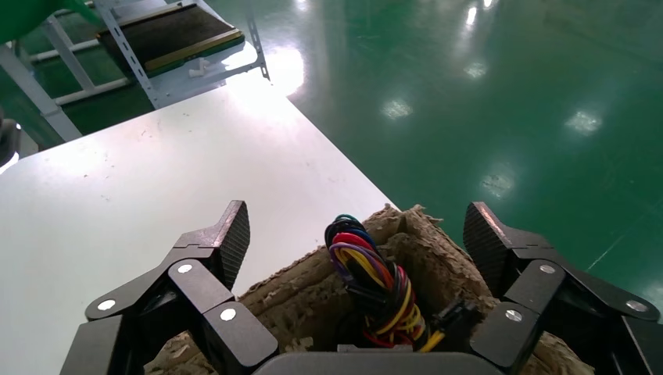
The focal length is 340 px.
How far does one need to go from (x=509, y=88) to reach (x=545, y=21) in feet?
3.043

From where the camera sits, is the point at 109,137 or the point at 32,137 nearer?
the point at 109,137

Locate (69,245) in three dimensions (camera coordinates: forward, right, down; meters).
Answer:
(0.547, -0.428, 0.088)

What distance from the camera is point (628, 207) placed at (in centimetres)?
130.8

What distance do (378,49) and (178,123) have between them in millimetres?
1865

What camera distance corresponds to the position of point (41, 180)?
0.654 meters

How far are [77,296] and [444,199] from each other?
126.0 cm

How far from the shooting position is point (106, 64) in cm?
232.9

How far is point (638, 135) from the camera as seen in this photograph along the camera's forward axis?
1.554m

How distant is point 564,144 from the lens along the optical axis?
1559 mm

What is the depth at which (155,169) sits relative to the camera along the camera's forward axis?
2.125 ft

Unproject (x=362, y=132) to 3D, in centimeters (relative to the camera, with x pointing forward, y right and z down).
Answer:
(174.9, 14.5, -30.3)

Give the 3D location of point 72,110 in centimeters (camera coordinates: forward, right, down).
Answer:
(200.4, -155.4, -48.1)

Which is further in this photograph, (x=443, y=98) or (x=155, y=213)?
(x=443, y=98)

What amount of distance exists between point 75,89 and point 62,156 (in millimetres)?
1885

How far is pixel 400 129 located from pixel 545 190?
0.704 meters

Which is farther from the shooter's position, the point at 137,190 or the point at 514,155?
the point at 514,155

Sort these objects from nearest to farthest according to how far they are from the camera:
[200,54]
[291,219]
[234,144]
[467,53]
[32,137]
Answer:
[291,219] < [234,144] < [200,54] < [32,137] < [467,53]

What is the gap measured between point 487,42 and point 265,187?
2.216 meters

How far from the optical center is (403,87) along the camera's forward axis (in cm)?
197.5

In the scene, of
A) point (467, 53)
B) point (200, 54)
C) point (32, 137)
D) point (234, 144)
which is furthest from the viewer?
point (467, 53)

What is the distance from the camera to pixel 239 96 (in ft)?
2.585

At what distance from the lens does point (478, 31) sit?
2.342m
